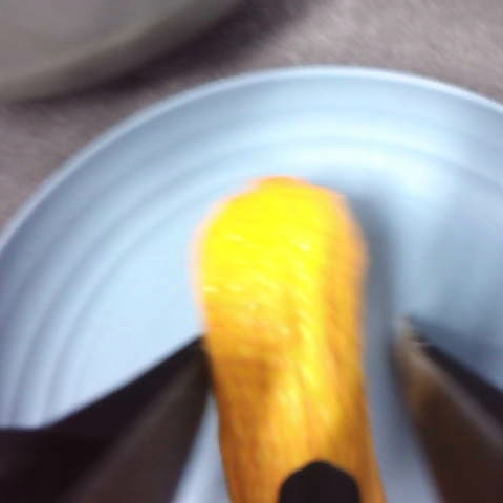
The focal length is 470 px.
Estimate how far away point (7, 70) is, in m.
0.13
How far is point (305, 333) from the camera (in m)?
0.10
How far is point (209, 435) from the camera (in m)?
0.14
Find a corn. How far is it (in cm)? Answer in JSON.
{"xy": [281, 336], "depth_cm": 10.4}
